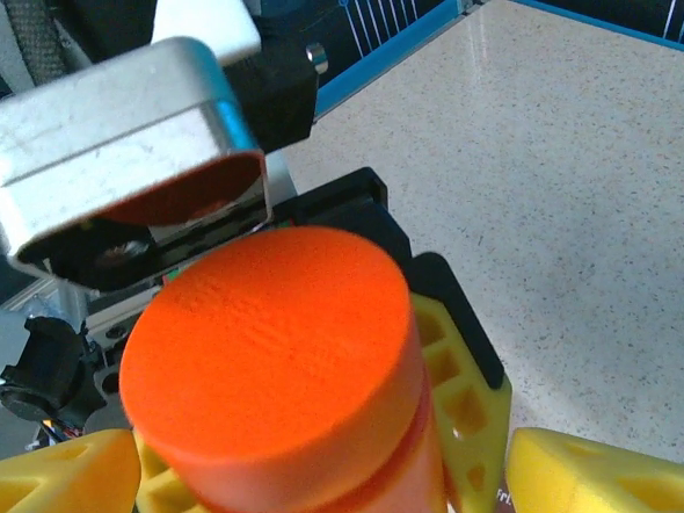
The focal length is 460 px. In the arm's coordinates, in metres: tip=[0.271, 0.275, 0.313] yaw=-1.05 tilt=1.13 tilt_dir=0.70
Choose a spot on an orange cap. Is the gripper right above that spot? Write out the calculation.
Orange cap: at (273, 349)
Spot straight below the gripper: (321, 452)
Gap right in the image ≈ 0.006 m, ignoring height (the point only appears left of the landing spot because of the viewpoint)
Gap up in the image ≈ 0.005 m
Image right, in the arm's axes = (cos(yaw), sin(yaw)) = (cos(-1.05), sin(-1.05)) = (0.498, -0.867)
Image up, in the arm's axes = (-sin(yaw), cos(yaw)) = (0.867, 0.498)
Move = gap right * image right + gap up * image up = 0.006 * (0.498, -0.867) + 0.005 * (0.867, 0.498) = (0.007, -0.003) m
New position = tip + move = (0.271, 0.275) + (0.007, -0.003) = (0.278, 0.272) m
Distance to move = sqrt(0.007^2 + (-0.003)^2) = 0.008 m
Lined up (within 0.02 m)? 0.008 < 0.02, so yes
